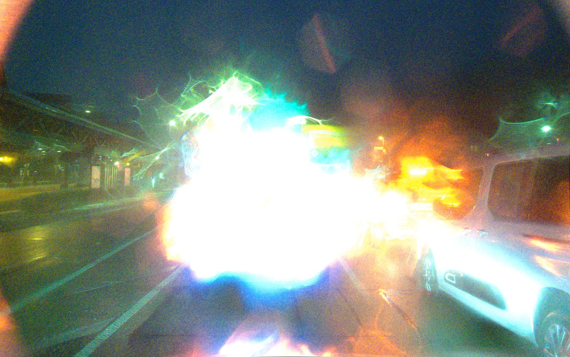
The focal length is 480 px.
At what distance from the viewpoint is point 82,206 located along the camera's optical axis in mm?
22761

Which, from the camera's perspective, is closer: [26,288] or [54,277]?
[26,288]

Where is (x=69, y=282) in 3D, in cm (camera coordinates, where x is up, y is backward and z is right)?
(-147, -696, -320)

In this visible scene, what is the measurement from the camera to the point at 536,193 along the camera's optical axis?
3915mm

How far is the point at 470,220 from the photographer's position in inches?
196

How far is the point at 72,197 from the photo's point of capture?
22.2 m

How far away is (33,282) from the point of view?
6.81 metres

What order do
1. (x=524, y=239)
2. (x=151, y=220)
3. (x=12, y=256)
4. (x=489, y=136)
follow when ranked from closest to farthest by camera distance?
(x=524, y=239) < (x=489, y=136) < (x=12, y=256) < (x=151, y=220)

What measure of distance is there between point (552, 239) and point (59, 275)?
6.74m

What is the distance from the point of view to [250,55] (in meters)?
5.48

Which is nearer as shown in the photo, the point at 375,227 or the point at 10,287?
the point at 10,287

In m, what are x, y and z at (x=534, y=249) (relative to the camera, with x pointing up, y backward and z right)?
(-0.54, -3.72, 1.90)

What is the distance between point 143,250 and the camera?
9863 mm

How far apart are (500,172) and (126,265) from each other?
20.2 ft

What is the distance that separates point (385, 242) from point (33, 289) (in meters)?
6.43

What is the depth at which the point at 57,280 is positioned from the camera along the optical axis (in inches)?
271

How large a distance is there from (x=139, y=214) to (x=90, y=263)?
38.4ft

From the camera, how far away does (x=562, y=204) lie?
3.49 metres

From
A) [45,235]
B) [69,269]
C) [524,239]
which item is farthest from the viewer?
[45,235]

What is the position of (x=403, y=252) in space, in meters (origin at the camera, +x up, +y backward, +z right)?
(-1.53, -10.04, 2.37)

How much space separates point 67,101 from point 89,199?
34.7ft

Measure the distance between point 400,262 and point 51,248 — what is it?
721 cm

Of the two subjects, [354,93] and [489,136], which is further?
[354,93]
